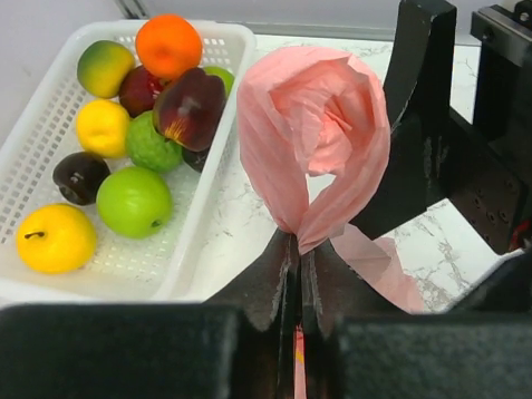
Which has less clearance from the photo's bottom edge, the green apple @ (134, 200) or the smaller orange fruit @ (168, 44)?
the green apple
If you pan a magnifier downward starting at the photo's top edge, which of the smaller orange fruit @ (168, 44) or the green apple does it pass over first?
the smaller orange fruit
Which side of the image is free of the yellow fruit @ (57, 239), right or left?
right
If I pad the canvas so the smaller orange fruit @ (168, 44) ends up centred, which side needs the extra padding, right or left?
left
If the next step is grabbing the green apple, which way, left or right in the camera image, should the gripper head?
left
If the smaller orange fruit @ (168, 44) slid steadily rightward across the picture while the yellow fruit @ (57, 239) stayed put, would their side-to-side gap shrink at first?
no
